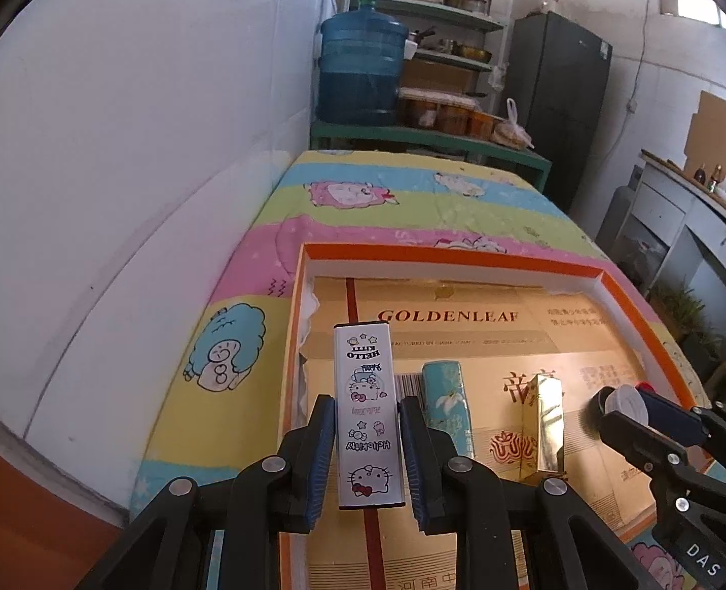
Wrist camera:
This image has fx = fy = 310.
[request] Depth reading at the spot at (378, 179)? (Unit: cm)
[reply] Estimated at 46.9 centimetres.
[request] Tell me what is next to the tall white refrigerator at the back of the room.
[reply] The tall cabinet-like unit at the back is dark grey rather than white, and there are shelves and a green table next to it.
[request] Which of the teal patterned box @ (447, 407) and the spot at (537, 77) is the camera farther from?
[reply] The spot at (537, 77).
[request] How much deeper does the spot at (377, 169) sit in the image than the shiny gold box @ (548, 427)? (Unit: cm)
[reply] 37.8 centimetres more distance.
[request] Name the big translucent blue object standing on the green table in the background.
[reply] A large water jug
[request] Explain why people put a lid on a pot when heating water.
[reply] A lid traps heat and steam, so the water boils sooner and uses less energy.
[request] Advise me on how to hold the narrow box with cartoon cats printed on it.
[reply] Grip it gently by its two long sides so the thin box doesn't get crushed.
